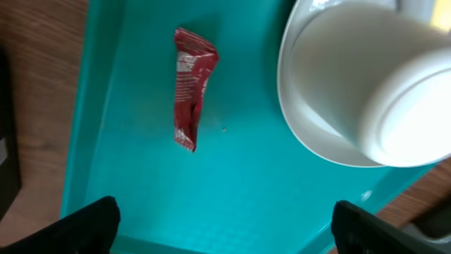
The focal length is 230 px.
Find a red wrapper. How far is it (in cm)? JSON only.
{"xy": [198, 57], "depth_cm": 14.2}
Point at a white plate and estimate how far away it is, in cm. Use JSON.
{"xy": [321, 140], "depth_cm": 19.3}
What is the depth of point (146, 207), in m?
0.247
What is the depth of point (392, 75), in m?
0.086
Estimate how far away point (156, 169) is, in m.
0.217
